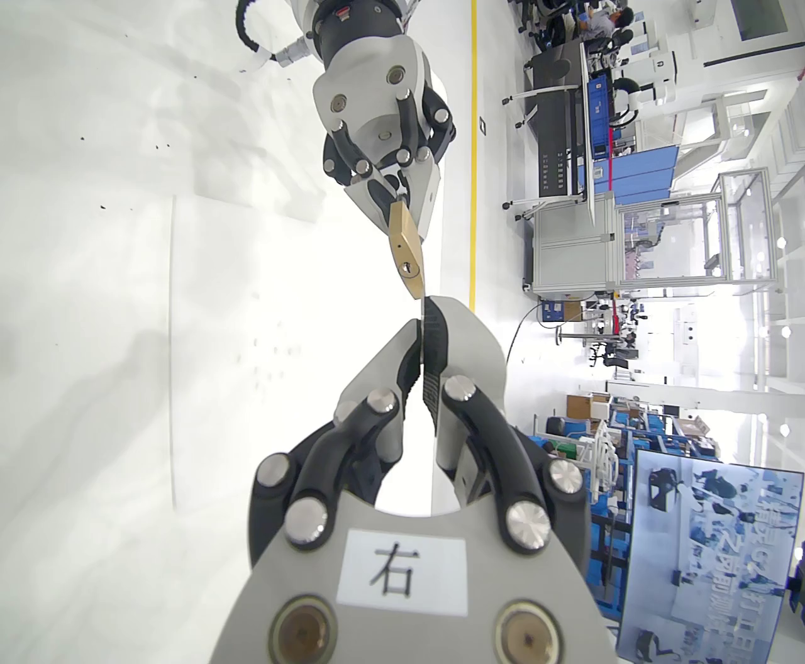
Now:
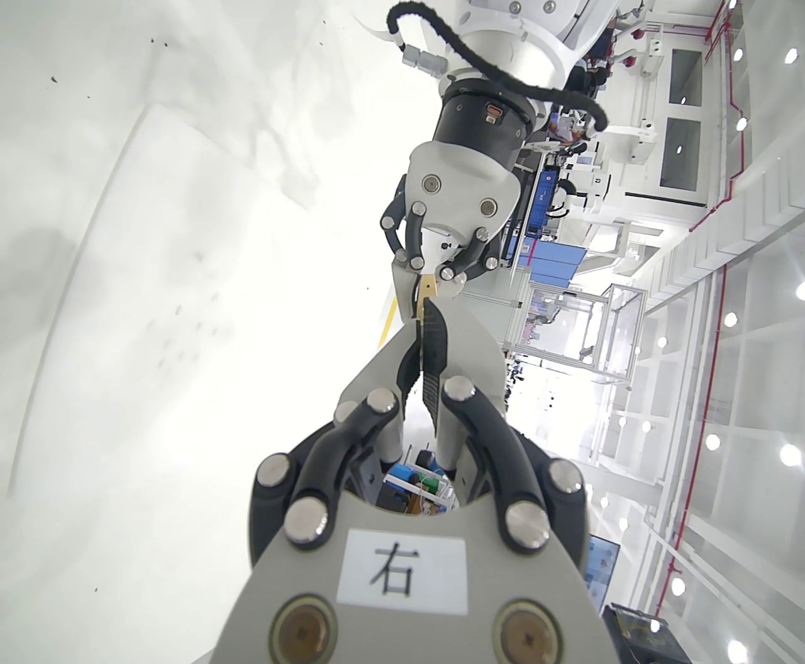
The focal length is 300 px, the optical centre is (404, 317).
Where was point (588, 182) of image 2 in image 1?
[650, 69]
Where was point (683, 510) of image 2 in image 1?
out of view
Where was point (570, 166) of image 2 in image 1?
[624, 61]
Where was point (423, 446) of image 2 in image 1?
[549, 413]
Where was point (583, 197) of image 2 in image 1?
[650, 89]
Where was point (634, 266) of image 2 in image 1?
[746, 144]
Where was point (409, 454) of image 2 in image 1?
[536, 423]
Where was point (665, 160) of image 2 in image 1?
[737, 9]
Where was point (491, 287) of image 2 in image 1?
[572, 229]
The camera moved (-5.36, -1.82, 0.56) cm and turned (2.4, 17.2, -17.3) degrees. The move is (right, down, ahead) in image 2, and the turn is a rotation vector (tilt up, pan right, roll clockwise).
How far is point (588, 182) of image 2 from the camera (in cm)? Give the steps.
Same point in image 1: (650, 69)
Lens distortion: too large to triangulate
Depth ≈ 366.0 cm
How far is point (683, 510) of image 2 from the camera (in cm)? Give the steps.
Same point in image 1: out of view, so can't triangulate
Depth ≈ 479.4 cm
